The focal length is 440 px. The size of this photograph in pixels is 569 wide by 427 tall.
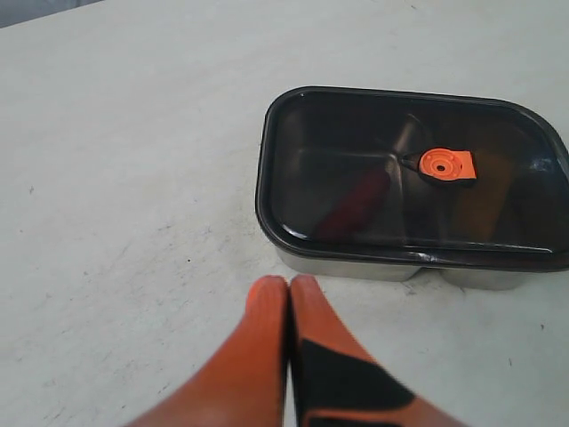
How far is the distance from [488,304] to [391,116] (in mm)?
156

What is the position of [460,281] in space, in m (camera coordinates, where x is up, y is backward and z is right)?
(-0.064, -0.320, 0.129)

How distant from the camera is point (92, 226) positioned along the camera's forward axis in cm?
34.0

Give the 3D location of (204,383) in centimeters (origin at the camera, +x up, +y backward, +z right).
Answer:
(-3.0, -6.9, -1.2)

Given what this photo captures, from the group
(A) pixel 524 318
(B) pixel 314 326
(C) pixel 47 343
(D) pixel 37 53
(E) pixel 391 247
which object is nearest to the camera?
(B) pixel 314 326

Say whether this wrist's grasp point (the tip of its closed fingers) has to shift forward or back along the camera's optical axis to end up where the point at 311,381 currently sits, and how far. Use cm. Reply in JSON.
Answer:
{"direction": "back", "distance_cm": 4.9}

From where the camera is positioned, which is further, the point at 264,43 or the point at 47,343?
the point at 264,43

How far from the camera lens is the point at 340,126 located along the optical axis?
34.0cm

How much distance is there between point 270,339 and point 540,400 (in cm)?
28.1

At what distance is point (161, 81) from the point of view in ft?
1.408

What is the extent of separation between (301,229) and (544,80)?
33.5 centimetres

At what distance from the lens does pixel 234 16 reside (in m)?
0.490

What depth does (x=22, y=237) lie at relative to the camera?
0.332m

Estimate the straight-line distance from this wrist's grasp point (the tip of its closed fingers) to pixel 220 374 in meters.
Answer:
0.049

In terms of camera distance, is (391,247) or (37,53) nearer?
(391,247)

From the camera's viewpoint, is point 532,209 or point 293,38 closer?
point 532,209

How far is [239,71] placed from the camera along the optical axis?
44.2cm

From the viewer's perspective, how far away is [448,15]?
50.2cm

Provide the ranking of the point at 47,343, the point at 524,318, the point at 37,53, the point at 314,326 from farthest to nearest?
the point at 37,53
the point at 524,318
the point at 47,343
the point at 314,326

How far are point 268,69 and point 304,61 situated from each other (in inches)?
1.57

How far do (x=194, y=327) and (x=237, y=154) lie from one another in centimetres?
15.4

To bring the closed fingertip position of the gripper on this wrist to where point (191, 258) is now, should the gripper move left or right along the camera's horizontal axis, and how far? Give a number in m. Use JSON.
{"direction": "left", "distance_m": 0.071}

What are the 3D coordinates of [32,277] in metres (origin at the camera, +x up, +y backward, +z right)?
(-0.060, -0.316, -0.179)

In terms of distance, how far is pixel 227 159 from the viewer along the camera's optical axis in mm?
381

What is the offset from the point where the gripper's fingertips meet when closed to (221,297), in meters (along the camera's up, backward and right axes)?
(-0.042, -0.195, -0.046)

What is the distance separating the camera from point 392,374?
0.289 meters

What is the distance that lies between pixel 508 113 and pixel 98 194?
0.325 m
